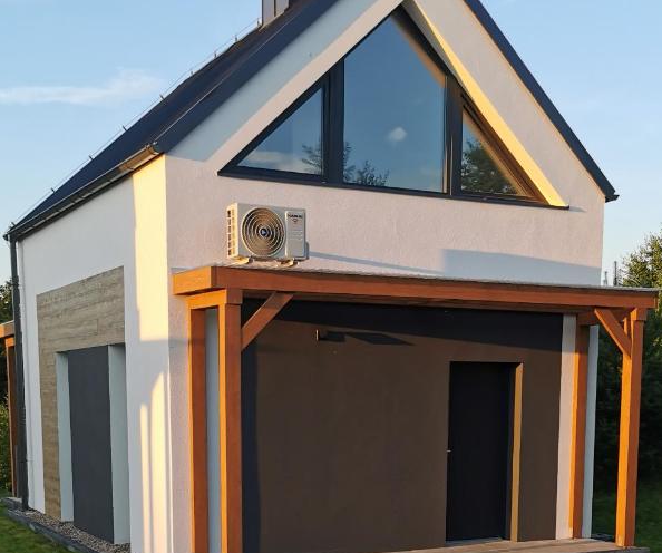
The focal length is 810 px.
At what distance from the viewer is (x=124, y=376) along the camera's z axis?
856 centimetres

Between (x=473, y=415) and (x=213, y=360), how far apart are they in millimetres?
2985

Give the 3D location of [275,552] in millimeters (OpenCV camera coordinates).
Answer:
(-502, 2507, 7315)

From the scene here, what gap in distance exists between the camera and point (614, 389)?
13.6m

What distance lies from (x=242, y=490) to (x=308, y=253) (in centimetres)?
217

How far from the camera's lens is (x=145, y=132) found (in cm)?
1010

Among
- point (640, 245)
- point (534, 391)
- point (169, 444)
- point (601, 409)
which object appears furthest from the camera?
point (640, 245)

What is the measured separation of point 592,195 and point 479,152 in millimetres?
1410

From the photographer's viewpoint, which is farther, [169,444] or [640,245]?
[640,245]

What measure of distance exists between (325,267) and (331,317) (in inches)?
18.8

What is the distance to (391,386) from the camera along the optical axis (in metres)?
7.89

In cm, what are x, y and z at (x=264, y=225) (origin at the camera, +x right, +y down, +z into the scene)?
(-57, -43, 692)

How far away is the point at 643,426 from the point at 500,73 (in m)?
7.61

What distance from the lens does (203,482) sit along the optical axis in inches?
272

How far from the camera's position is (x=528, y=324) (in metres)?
8.59

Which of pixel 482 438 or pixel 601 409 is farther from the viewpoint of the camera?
pixel 601 409

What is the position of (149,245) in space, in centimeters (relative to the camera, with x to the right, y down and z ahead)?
(-165, -28, 734)

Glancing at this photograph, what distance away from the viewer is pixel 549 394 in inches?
341

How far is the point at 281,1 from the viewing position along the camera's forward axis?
1017cm

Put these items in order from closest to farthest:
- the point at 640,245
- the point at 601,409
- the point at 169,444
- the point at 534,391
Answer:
the point at 169,444 → the point at 534,391 → the point at 601,409 → the point at 640,245

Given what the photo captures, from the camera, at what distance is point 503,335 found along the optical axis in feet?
27.7

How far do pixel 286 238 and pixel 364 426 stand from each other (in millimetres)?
2080
